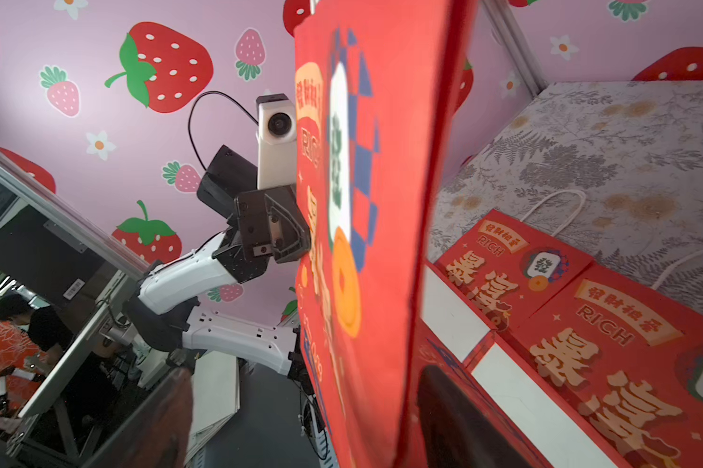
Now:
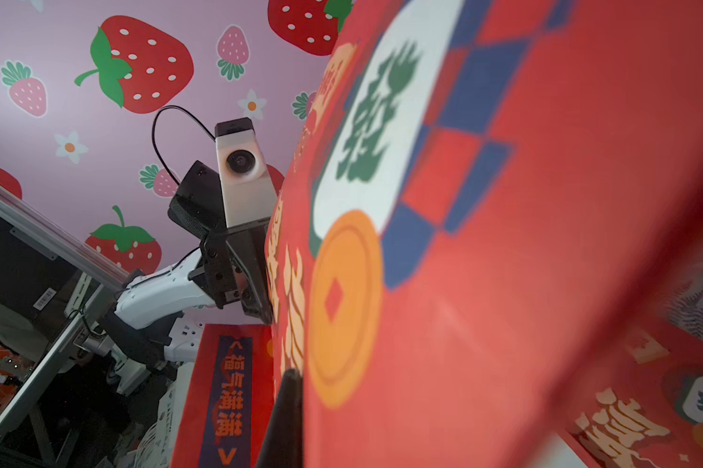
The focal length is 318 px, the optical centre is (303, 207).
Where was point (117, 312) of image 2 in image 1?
[141, 297]
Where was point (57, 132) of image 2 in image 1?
[89, 131]
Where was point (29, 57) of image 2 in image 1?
[65, 62]
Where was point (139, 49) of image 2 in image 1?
[163, 53]
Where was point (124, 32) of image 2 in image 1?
[150, 37]
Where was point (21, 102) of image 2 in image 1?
[57, 103]
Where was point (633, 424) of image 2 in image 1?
[644, 405]
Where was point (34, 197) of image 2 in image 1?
[66, 192]
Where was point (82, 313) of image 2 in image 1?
[108, 303]
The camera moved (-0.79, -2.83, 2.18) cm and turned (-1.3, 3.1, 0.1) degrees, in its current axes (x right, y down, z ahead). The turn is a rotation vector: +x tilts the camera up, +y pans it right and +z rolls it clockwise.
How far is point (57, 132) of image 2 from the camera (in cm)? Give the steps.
Match in image 1: (89, 131)
Lens distortion: small
With the camera's turn undone = (89, 131) rotated by (1.3, -3.1, -0.1) degrees = (62, 121)
Disparity in y = 121 - 132 = -11 px
Pixels from centre = 121 - 207 = -86 px
Depth = (focal length * move down - pixels from centre * move ahead) / disparity = (318 * (-2.83) - (-86) * 2.18) / (-11) = (-899.94 - (-187.48)) / (-11) = -712.46 / (-11) = 64.8 cm
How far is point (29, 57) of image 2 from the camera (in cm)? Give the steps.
Match in image 1: (65, 62)
Lens distortion: small, but non-square pixels can throw off triangulation
Estimated depth ≈ 59.8 cm
